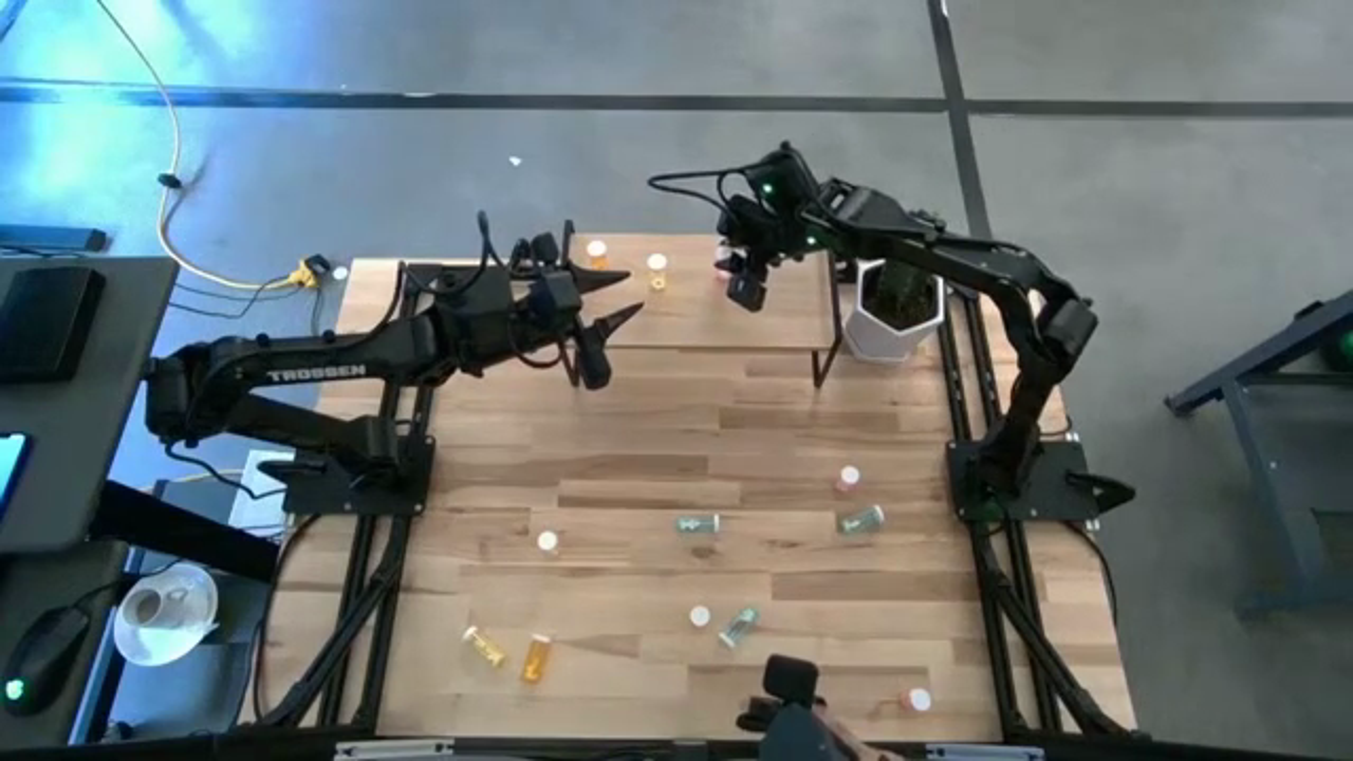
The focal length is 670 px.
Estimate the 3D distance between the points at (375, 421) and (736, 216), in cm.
55.6
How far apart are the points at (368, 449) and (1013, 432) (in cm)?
83.9
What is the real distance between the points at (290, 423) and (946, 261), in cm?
77.3
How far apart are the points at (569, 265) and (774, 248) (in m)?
0.27
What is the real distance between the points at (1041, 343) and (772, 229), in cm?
34.6
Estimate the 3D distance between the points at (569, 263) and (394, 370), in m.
0.23
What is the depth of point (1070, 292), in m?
0.72
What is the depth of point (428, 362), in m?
0.72
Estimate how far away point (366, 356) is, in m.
0.71
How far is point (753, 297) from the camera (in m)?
0.90
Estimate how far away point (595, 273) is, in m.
0.81
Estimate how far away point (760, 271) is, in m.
0.92
